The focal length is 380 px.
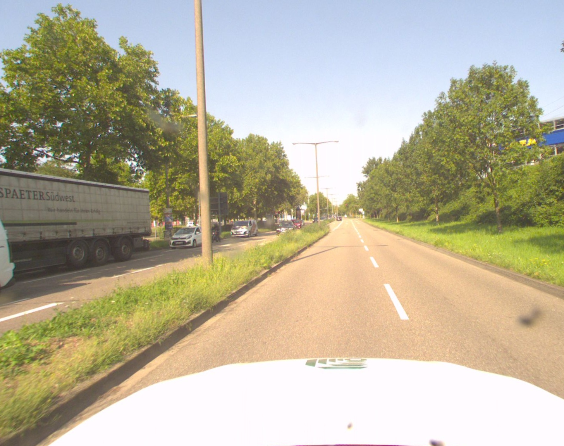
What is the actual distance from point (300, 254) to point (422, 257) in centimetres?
518

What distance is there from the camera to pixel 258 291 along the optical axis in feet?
26.9

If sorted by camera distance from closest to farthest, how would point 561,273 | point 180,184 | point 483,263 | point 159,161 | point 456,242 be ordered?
point 561,273, point 483,263, point 456,242, point 159,161, point 180,184

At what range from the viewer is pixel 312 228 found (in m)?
30.5

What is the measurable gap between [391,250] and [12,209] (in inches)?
556

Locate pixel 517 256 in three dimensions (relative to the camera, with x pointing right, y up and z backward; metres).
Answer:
(6.46, -0.92, -9.52)

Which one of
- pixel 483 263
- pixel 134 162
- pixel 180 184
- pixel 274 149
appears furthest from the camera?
pixel 274 149

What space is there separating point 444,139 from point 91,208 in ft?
54.0

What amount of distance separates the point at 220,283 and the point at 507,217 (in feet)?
75.2

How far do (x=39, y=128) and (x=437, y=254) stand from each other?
21.2 meters

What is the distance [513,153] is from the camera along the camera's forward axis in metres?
15.8

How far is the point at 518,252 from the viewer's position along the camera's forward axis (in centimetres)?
1019

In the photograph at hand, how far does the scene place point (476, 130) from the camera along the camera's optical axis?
1741 cm

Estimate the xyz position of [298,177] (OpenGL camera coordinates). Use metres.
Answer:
(3.81, 9.04, -75.62)

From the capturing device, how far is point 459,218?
3496cm

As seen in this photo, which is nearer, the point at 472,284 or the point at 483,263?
the point at 472,284

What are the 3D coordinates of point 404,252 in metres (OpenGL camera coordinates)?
(5.34, -1.26, -15.68)

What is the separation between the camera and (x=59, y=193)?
587 inches

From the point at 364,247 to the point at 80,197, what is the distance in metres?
12.9

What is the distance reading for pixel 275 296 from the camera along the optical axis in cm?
753

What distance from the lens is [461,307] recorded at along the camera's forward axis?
5.96 metres

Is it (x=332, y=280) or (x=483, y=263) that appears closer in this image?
(x=332, y=280)

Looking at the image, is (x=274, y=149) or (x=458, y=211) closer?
(x=458, y=211)
